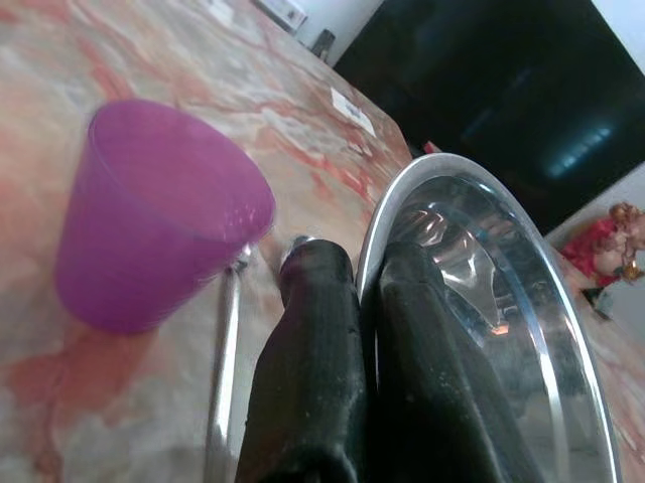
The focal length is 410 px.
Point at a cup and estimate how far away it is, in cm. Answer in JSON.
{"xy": [152, 216], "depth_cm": 12.6}
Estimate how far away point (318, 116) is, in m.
0.580
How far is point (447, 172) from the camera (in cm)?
14.1
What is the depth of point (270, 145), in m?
0.412
